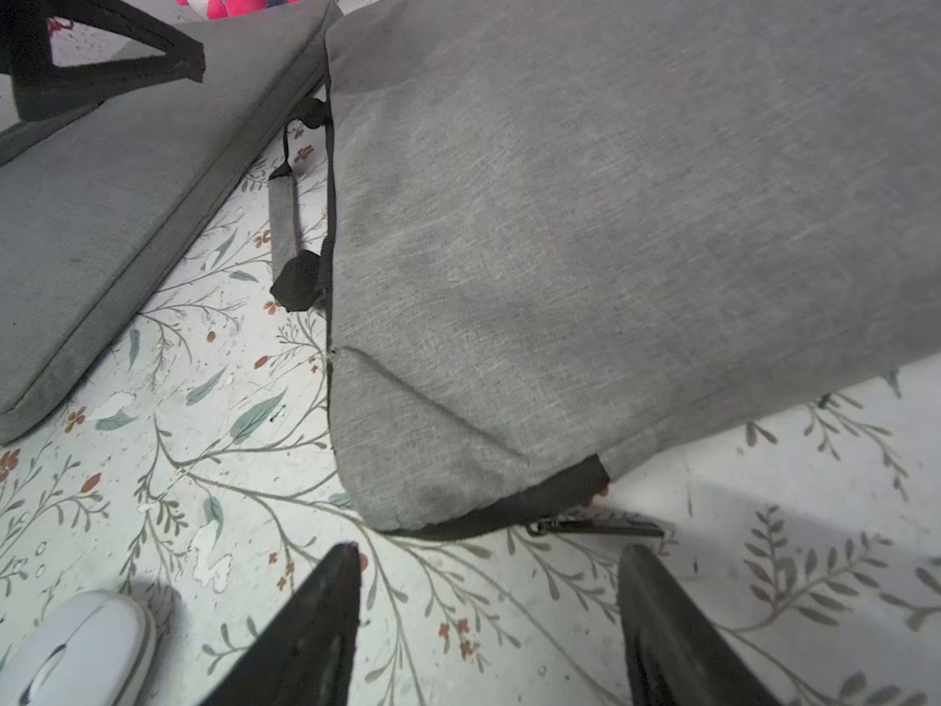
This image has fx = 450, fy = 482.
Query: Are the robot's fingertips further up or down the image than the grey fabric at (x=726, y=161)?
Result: down
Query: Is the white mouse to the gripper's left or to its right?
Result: left
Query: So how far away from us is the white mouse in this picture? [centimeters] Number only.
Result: 15.0
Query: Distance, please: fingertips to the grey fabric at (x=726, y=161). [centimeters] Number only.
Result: 13.5
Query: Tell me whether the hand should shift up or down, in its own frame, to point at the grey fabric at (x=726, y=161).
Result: up
